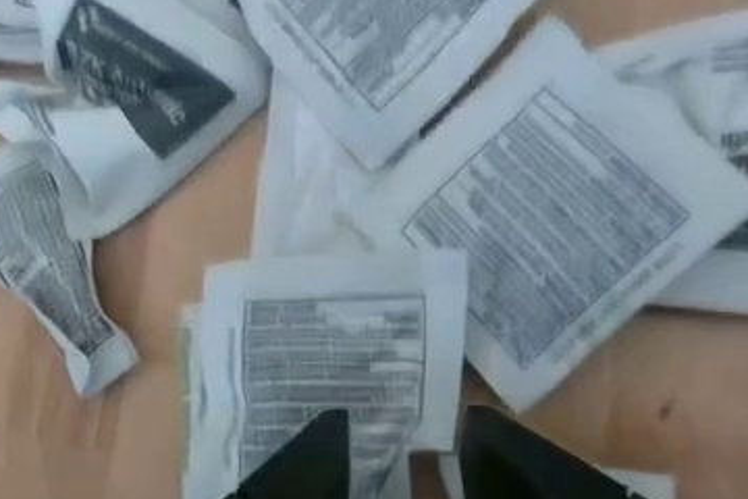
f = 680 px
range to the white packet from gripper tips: 0.020 m
